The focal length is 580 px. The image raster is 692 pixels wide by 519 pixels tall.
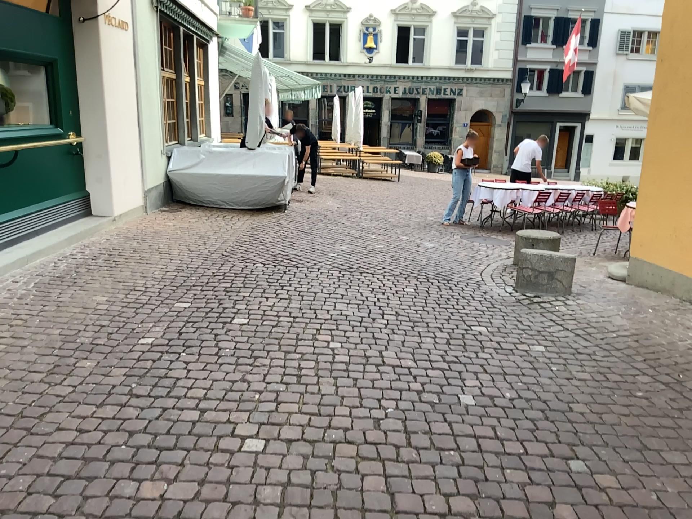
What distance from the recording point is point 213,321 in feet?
12.9

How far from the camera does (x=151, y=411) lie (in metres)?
2.71

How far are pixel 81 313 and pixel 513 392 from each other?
112 inches

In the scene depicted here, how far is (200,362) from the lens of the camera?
3.27 m

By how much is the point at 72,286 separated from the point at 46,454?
7.90ft

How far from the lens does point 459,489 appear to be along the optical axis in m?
2.24

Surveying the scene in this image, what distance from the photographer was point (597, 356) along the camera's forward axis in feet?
12.0

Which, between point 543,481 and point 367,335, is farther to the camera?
point 367,335

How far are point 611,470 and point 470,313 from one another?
2051mm

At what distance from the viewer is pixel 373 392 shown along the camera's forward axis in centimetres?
302

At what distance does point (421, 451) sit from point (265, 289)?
8.38 feet

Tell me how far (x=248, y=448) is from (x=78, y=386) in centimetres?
106

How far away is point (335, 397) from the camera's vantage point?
2943 mm

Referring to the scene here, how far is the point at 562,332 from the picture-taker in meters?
4.10

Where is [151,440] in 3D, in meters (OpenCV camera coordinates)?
(-0.81, 0.78, 2.47)

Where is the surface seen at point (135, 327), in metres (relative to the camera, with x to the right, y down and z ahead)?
(-1.34, 0.44, 3.75)

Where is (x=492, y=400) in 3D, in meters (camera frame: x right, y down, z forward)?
(0.79, 0.73, 2.99)

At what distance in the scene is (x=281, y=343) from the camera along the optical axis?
363cm

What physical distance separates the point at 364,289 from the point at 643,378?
7.36 ft
